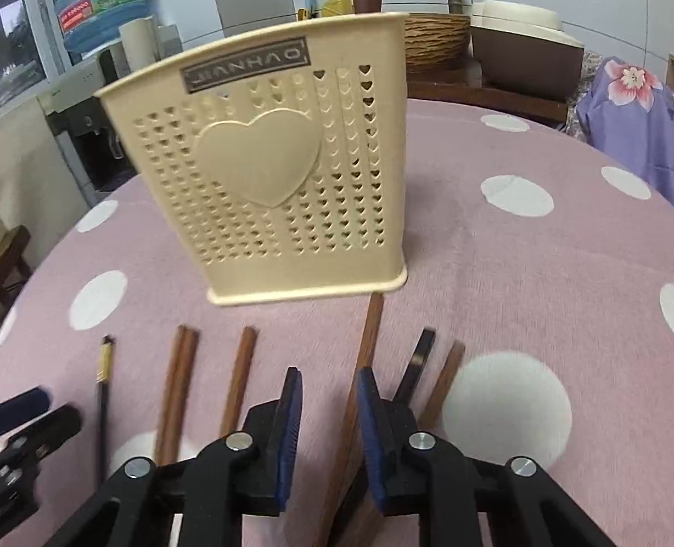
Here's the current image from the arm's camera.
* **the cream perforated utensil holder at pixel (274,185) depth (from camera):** 15.5 cm
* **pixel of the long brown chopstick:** (367,333)
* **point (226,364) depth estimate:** 18.5 cm
